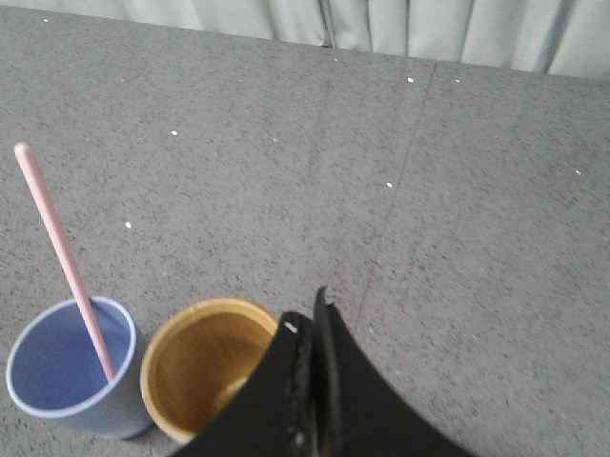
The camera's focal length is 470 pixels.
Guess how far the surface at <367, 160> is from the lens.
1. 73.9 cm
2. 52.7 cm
2
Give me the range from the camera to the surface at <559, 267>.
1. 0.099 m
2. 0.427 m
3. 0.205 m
2
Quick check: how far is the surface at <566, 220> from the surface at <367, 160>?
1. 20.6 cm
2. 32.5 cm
1
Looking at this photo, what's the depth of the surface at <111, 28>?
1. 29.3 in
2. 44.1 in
1
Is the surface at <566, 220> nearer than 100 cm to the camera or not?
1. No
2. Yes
2
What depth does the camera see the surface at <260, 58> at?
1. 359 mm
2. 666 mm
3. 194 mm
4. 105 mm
2
